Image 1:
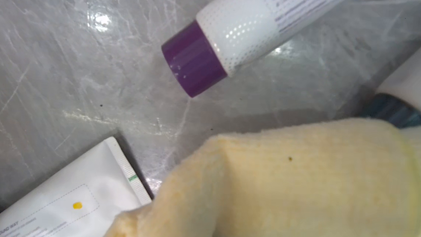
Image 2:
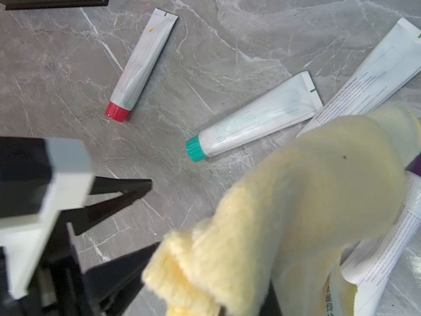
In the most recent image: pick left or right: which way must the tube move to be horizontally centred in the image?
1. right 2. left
2.
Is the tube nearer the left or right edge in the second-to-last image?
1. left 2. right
1.
